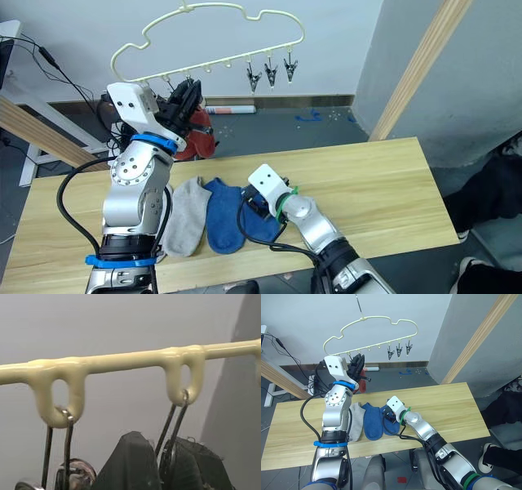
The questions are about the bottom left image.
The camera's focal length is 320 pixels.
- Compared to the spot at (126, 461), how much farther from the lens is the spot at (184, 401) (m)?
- 0.035 meters.
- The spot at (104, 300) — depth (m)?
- 0.611 meters.
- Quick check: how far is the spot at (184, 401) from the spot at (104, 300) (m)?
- 0.530 meters.
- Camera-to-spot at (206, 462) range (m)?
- 0.079 meters.
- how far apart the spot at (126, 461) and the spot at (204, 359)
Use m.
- 0.051 meters.
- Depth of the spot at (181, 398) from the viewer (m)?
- 0.111 meters.
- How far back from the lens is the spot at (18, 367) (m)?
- 0.097 meters.
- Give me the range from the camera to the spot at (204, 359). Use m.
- 0.111 meters.
